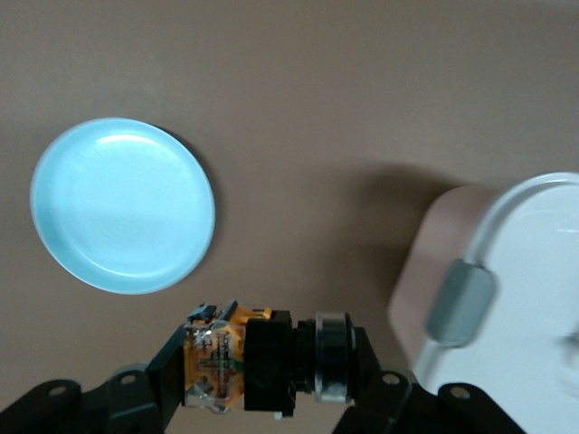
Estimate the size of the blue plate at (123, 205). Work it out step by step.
True size ≈ 18.9 cm
Edge pixels: (56, 139), (189, 272)
Size in pixels = sqrt((189 - 56)^2 + (272 - 139)^2) = 188 px
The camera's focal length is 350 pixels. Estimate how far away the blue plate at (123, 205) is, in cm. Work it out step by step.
Depth = focal length * true size / size in pixels = 350 * 18.9 / 188 = 35.2 cm
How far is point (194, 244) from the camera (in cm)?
38.2
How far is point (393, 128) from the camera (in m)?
0.383
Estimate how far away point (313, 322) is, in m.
0.143
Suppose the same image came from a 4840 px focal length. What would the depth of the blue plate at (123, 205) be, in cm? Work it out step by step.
Depth = focal length * true size / size in pixels = 4840 * 18.9 / 188 = 486.6 cm
